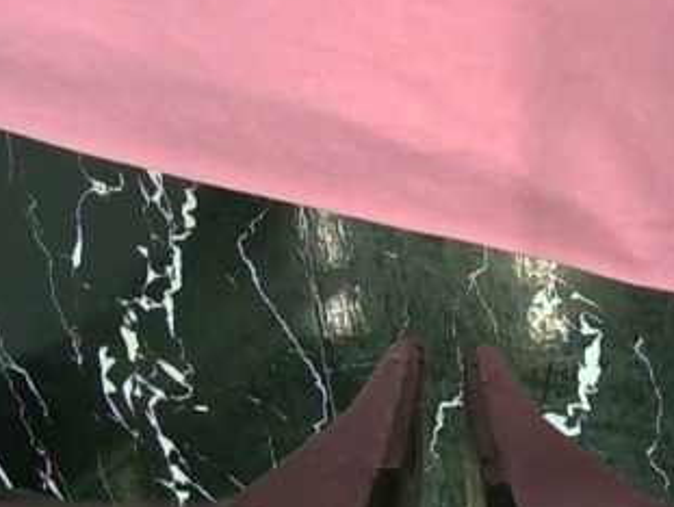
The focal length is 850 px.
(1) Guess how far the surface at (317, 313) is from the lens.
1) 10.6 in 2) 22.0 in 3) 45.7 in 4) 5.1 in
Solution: 1
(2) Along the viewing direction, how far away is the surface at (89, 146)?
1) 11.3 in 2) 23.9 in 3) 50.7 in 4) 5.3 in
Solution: 1
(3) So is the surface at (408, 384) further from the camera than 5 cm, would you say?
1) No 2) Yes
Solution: 2
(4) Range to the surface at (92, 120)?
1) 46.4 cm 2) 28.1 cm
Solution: 2
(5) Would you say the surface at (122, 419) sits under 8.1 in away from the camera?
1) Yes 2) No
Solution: 2
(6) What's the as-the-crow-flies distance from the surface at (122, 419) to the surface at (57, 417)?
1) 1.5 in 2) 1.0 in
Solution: 1
